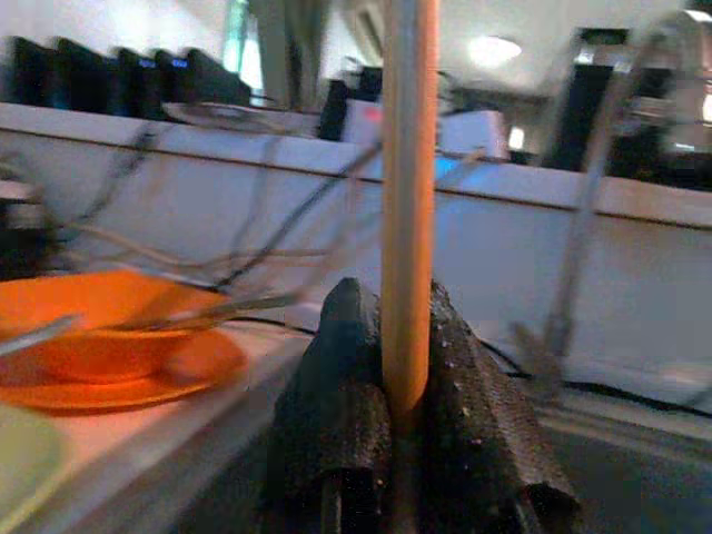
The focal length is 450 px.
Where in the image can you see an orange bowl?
(88, 323)

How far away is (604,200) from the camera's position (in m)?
0.44

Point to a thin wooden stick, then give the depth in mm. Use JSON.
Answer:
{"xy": [406, 201], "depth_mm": 62}

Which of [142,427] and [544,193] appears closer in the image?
[142,427]

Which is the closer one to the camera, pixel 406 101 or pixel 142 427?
pixel 406 101

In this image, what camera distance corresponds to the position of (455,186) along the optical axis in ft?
1.58

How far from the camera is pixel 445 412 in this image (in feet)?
0.20

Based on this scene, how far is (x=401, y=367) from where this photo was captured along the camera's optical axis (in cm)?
6.5

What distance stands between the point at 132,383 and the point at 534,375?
1.187ft

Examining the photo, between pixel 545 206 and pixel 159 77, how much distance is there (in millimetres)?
548

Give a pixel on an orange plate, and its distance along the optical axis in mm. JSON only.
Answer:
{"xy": [167, 374], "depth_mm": 371}

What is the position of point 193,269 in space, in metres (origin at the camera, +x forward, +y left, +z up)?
(0.566, 0.206, -0.009)

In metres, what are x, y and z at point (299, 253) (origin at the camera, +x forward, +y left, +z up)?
(0.530, 0.065, 0.011)

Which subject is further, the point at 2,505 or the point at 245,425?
the point at 245,425

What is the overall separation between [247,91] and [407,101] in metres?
0.73

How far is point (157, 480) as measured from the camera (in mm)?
253

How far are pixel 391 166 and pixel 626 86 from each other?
0.40m

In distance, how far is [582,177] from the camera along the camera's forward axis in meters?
0.44

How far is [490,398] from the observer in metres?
0.06

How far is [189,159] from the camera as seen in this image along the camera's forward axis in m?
0.56
